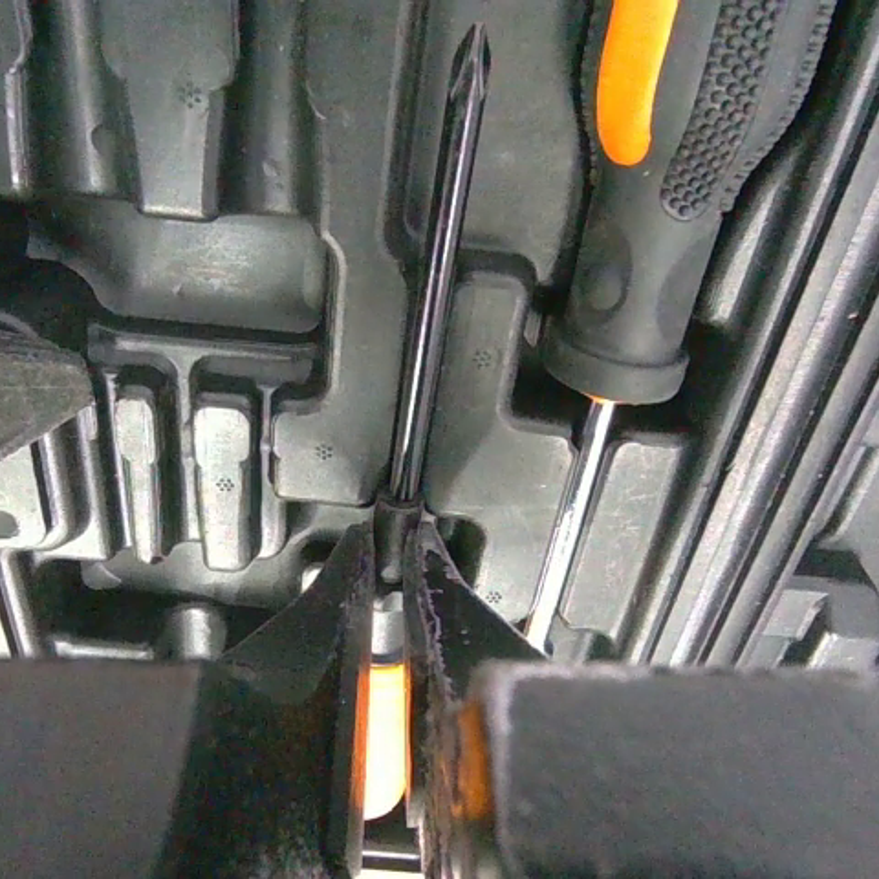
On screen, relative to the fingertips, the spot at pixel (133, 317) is higher.
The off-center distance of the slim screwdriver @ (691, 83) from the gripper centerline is 3 cm right.
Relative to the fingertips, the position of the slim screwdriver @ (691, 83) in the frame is higher.
